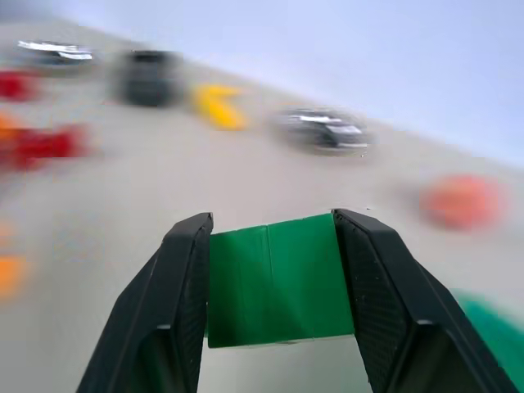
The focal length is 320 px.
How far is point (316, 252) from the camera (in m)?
0.088
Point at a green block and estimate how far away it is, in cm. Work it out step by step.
Location: (278, 283)
Edges: (269, 224), (282, 341)
Size in pixels = √((282 - 269)² + (341 - 224)²) = 118 px
True size ≈ 3.2 cm
Distance = focal length × true size / size in pixels = 320 × 3.2 / 118 = 8.7 cm
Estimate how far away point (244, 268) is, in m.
0.089
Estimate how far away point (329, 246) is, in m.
0.088
